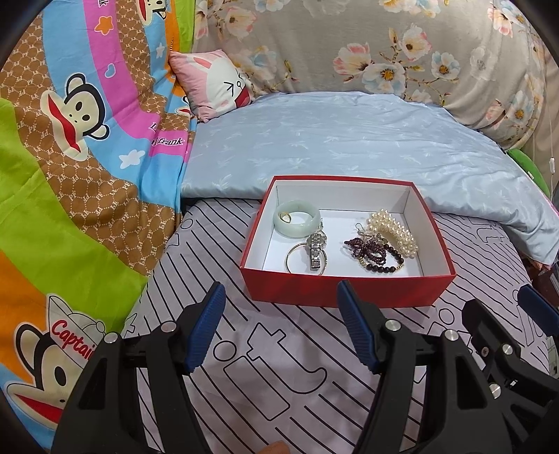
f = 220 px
The range from the camera to the red box at 303,288 is 8.2 inches.
The distance from the camera to the folded blue quilt at 349,139 minus the distance to the silver watch at 316,250 comes out to 8.4 inches.
Of the surface at 405,316 and the pink rabbit pillow at 213,84, the one farther from the camera is the pink rabbit pillow at 213,84.
From where the picture was taken, the lilac sheet at 280,367 is about 7.3 inches away.
